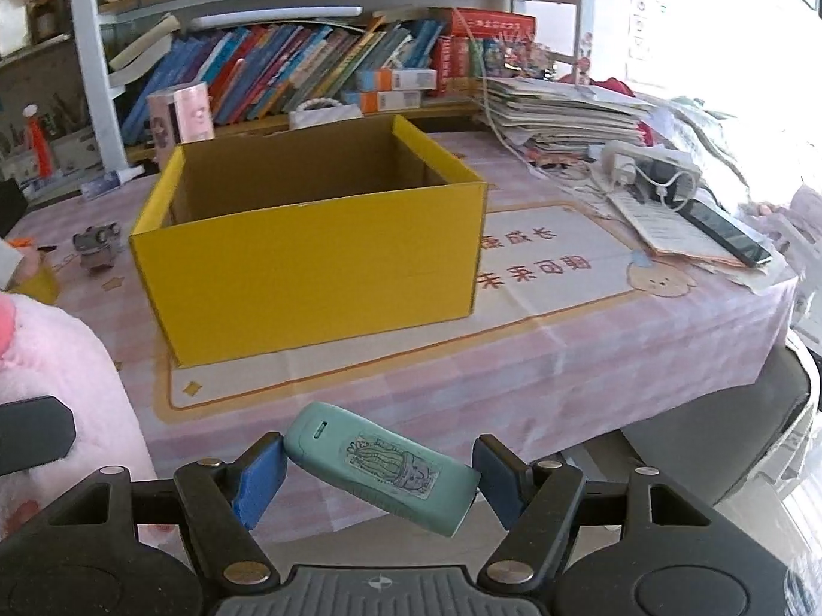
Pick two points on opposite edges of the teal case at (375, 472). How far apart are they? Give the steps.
Actual size ~ 2.1 cm
Edges: (363, 500), (394, 433)
Apparent size = sqrt((394 - 363)**2 + (500 - 433)**2) = 74 px
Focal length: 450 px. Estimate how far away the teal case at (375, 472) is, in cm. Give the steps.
Depth = focal length * actual size / apparent size = 450 * 2.1 / 74 = 12.8 cm
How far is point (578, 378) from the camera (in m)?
0.364
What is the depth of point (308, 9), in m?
0.638
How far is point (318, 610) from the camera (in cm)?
5.0
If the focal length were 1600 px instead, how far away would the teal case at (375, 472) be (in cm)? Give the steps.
Depth = focal length * actual size / apparent size = 1600 * 2.1 / 74 = 45.4 cm
